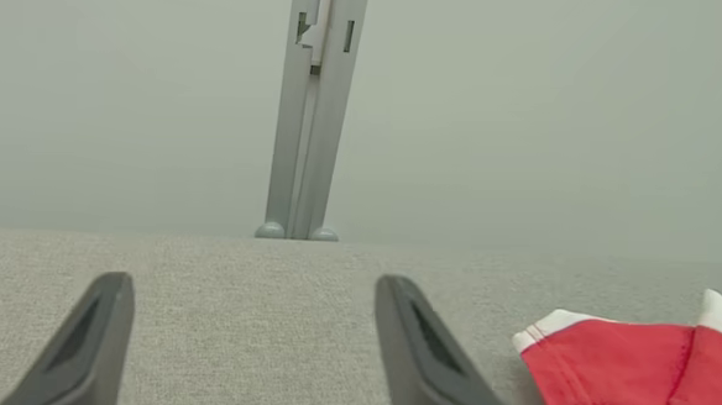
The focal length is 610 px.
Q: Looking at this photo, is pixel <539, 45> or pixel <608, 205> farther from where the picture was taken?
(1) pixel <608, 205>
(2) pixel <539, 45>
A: 1
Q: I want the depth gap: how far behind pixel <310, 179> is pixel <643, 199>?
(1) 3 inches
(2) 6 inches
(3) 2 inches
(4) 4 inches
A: 2
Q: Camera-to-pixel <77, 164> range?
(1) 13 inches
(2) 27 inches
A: 2
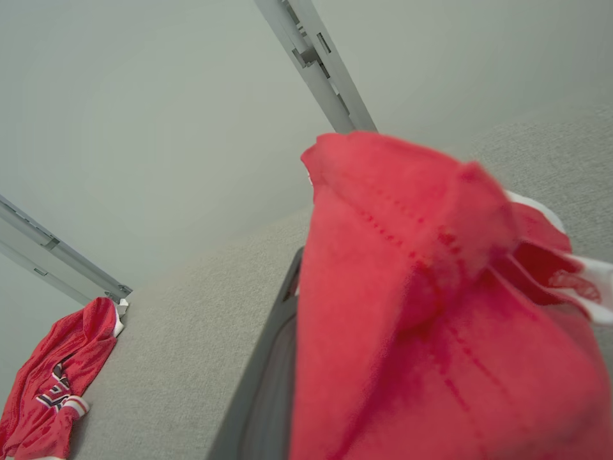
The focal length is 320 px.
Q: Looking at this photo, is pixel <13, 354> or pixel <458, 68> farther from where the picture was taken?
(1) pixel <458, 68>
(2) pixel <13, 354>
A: 2
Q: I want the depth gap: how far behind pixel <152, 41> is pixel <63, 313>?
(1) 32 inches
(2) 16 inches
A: 2
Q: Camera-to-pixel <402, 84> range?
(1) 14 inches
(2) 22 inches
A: 2
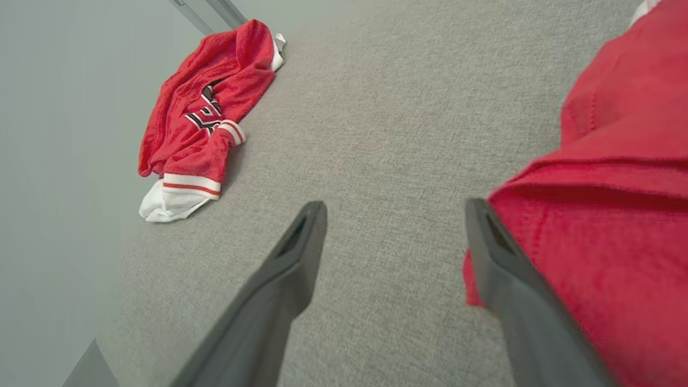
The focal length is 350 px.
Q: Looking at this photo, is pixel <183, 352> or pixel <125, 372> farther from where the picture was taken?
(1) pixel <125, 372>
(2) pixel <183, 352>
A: 1
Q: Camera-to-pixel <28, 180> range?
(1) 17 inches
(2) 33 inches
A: 2
